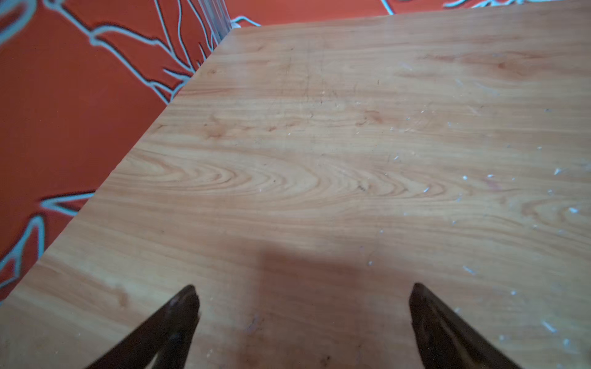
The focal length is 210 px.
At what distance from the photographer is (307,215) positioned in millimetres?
173

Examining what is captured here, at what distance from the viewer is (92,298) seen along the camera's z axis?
16.3 centimetres

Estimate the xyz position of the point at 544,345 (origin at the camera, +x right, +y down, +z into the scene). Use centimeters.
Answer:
(12.9, 8.4, 11.0)

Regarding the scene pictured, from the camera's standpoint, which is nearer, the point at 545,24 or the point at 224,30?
the point at 545,24

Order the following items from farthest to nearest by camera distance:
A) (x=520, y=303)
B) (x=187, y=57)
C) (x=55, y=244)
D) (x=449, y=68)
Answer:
(x=187, y=57) > (x=449, y=68) > (x=55, y=244) > (x=520, y=303)

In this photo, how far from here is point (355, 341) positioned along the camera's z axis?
0.404 feet

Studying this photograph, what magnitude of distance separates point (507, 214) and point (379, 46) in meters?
0.26

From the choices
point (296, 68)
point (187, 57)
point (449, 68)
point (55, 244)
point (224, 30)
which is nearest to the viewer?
point (55, 244)

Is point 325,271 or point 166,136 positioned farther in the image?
point 166,136

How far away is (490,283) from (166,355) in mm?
173

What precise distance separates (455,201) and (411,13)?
338 millimetres

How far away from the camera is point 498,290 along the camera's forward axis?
0.13 m

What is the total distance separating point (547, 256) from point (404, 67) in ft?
0.74

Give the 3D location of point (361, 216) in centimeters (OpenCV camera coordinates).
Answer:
(4.8, 2.9, 16.5)

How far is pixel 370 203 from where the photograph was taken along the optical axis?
17.0 centimetres

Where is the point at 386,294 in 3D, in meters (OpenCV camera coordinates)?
(0.055, 0.071, 0.134)

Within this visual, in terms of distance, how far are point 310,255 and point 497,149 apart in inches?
7.13

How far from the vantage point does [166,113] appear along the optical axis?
293 mm

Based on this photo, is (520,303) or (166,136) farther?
(166,136)

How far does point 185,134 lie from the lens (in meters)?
0.26

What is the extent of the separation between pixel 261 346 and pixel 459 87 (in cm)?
29.4

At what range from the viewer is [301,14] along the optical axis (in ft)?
1.34

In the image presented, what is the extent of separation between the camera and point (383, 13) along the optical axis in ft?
1.23
